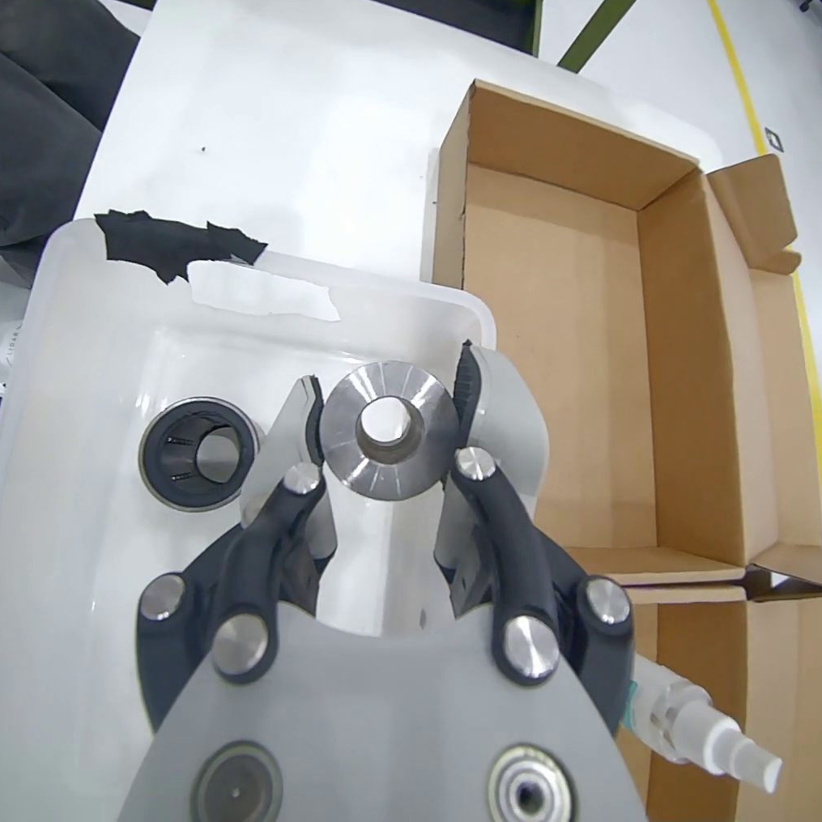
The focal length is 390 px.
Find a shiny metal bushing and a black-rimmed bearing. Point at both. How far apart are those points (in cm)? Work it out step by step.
Shiny metal bushing: at (421, 406), depth ≈ 11.5 cm
Black-rimmed bearing: at (197, 453), depth ≈ 18.1 cm
Offset across the image ≈ 10.6 cm
Depth offset = 18.1 - 11.5 = 6.6 cm
Straight-line distance = √(offset across the image² + depth offset²) = √(10.6² + 6.6²) = 12.5 cm
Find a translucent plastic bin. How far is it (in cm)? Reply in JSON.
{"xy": [61, 372], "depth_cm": 16.5}
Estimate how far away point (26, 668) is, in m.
0.16
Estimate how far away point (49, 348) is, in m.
0.15
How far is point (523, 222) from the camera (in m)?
0.33
